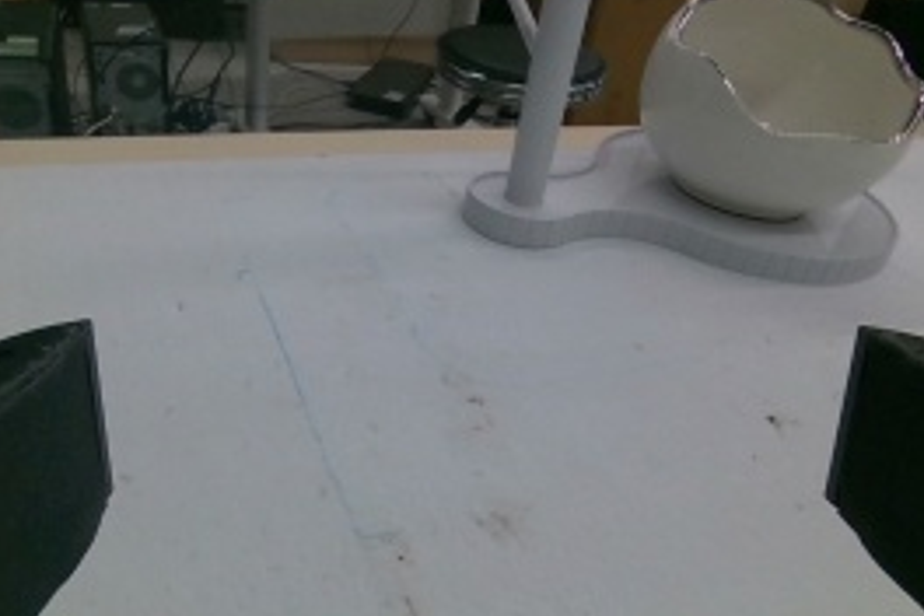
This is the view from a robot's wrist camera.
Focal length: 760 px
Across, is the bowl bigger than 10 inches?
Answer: no
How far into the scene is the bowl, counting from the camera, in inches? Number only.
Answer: 17.1
